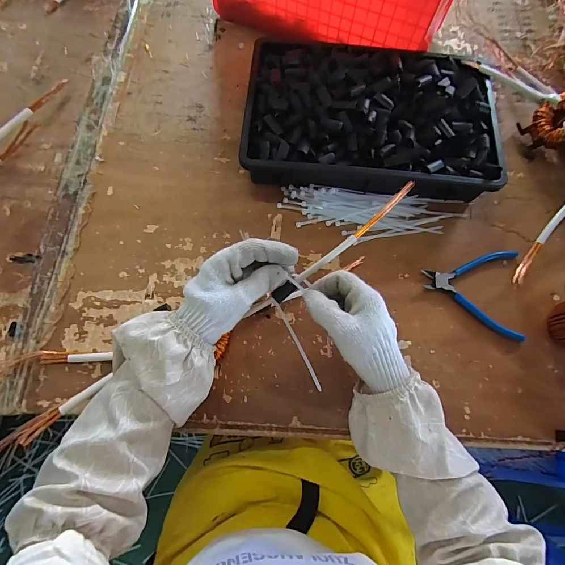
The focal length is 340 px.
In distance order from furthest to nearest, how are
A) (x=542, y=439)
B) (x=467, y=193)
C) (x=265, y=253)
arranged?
1. (x=467, y=193)
2. (x=542, y=439)
3. (x=265, y=253)

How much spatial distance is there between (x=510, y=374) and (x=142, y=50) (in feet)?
2.535

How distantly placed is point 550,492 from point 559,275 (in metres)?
0.908

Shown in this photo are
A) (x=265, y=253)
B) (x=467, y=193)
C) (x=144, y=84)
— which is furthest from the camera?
(x=144, y=84)

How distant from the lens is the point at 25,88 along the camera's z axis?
1.823 ft

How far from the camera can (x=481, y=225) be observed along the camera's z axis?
1.673 ft

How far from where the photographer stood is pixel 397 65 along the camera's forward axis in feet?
1.682

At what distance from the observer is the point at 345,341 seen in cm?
33.3

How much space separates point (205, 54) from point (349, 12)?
25.3 centimetres

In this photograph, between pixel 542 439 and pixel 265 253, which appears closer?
pixel 265 253

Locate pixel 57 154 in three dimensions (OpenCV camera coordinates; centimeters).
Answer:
(-34.2, -19.5, 51.4)

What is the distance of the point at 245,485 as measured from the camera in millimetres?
454

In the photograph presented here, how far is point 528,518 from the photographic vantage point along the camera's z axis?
101.8 centimetres

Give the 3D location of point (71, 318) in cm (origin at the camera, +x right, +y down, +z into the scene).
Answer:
(-27.1, 4.6, 43.4)

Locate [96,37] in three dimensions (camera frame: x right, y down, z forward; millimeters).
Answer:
(-328, -433, 596)

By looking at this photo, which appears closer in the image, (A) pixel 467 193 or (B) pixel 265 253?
(B) pixel 265 253

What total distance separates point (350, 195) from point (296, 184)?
83 millimetres

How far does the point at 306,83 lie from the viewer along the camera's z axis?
49.9 centimetres

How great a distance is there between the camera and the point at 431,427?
32.5cm

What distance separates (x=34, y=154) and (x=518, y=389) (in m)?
0.758

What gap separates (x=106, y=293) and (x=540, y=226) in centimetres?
62.8

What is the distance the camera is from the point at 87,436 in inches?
12.15

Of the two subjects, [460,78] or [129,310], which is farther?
[460,78]
